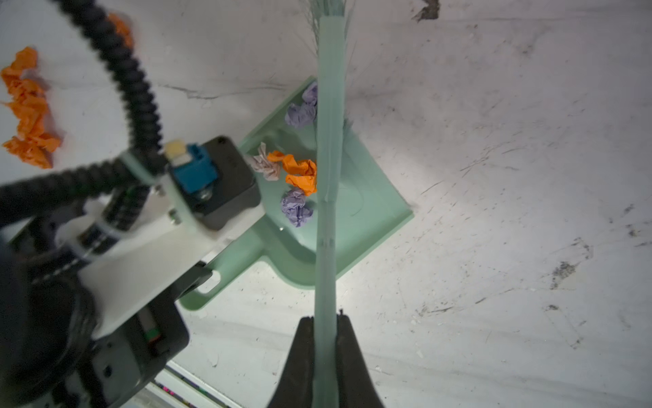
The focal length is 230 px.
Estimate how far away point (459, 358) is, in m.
0.24
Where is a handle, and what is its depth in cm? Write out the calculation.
Location: (243, 252)
Edges: (214, 259), (232, 280)
Span in pixels = √((232 - 214)² + (280 - 259)²) = 28 px
True span ≈ 2.4 cm
Distance = focal length · true span / span in pixels = 230 · 2.4 / 28 = 19.7 cm
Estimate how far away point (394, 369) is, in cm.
24.6
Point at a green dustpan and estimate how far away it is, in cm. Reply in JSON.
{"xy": [374, 211], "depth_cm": 21.7}
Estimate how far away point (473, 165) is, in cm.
20.1
